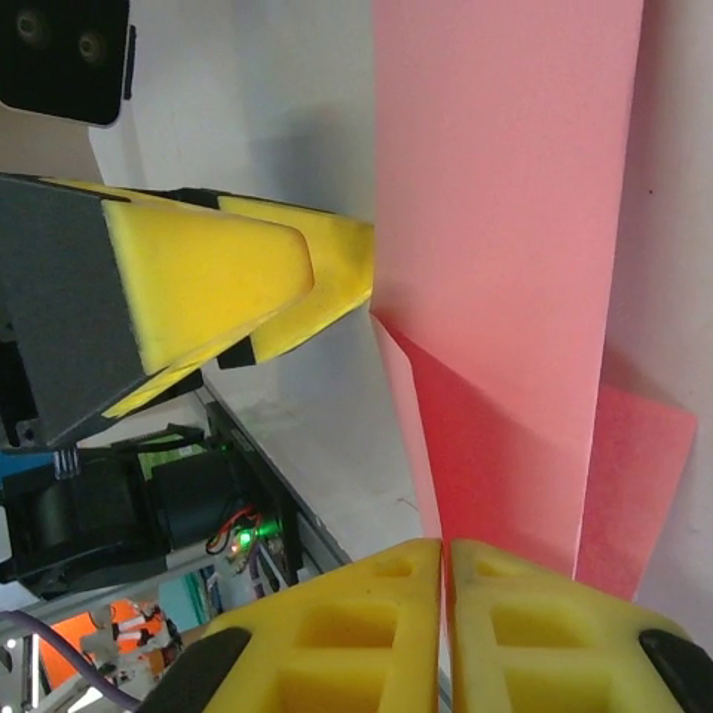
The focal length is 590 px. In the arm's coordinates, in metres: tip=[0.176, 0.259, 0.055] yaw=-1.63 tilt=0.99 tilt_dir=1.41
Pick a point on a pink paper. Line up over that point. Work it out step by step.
Pink paper: pixel (507, 223)
Going straight down, the gripper lands at: (628, 481)
Gap right in the image: about -0.039 m
Gap up in the image: about 0.046 m
Image right, in the arm's axes = (cos(yaw), sin(yaw)) = (cos(-1.63), sin(-1.63)) = (-0.059, -0.998)
Image up, in the arm's axes = (-sin(yaw), cos(yaw)) = (0.998, -0.059)
Move = gap right * image right + gap up * image up = -0.039 * (-0.059, -0.998) + 0.046 * (0.998, -0.059) = (0.048, 0.036) m
Target = tip + move = (0.176, 0.259) + (0.048, 0.036) = (0.224, 0.295) m
Length of the move = sqrt(0.048^2 + 0.036^2) = 0.060 m
Lined up to begin with (within 0.02 m)? 0.060 >= 0.02, so no
